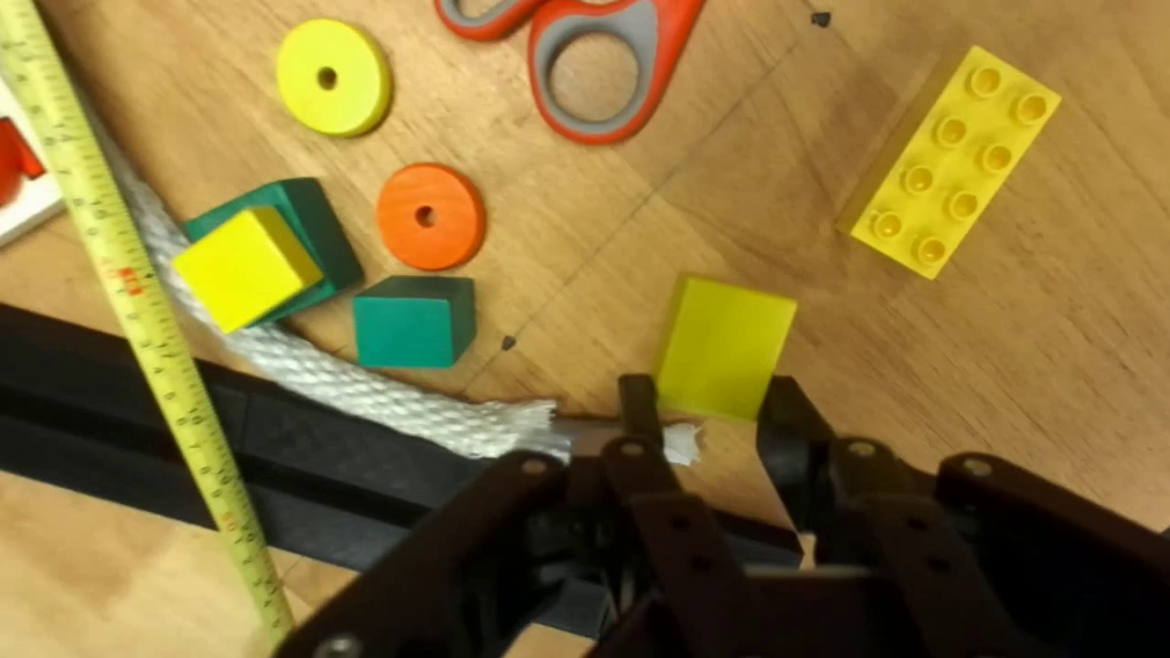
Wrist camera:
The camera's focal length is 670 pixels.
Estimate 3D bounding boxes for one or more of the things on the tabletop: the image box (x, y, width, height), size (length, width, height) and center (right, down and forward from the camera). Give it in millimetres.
yellow lego brick: [838, 47, 223, 232]; [63, 36, 24]; [113, -53, 216] mm
green block: [354, 276, 122, 92]; [36, 27, 35]; [-56, -5, 236] mm

